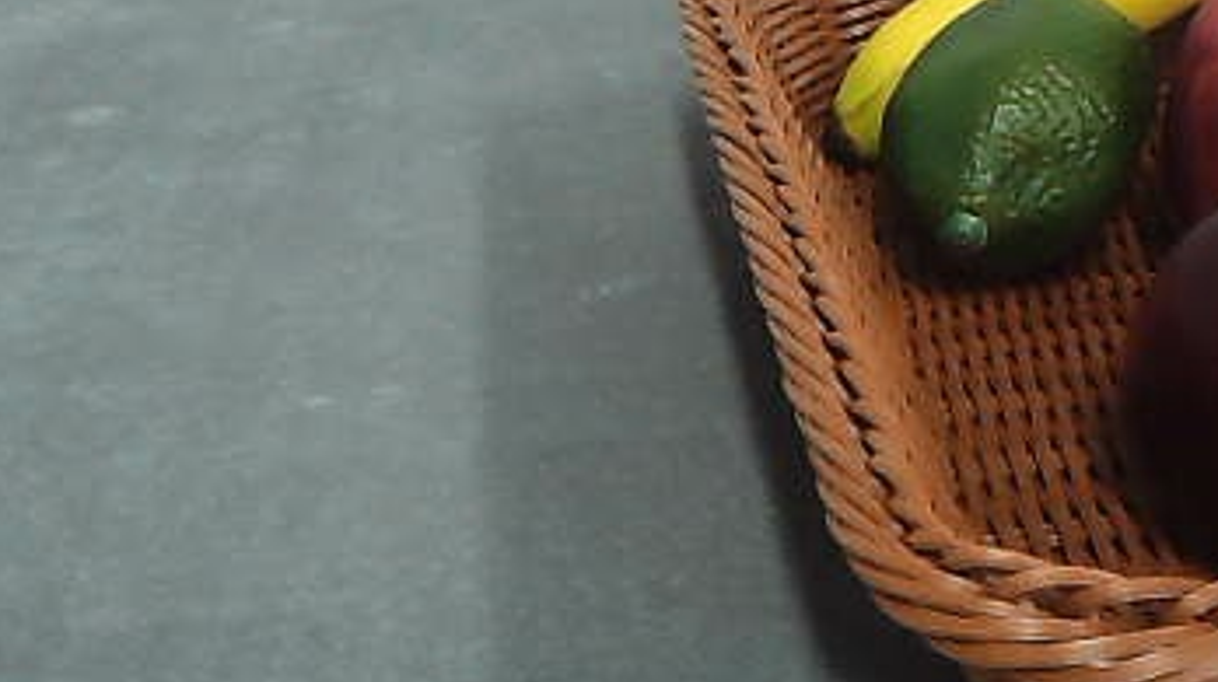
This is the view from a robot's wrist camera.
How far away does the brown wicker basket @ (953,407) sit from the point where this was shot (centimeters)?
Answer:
Roughly 33.1cm.
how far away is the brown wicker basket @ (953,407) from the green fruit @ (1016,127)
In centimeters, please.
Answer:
Around 6.1cm, point to point.
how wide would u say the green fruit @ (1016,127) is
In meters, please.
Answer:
My estimate is 0.053m.
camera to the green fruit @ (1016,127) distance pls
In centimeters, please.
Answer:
Depth: 33.8cm.
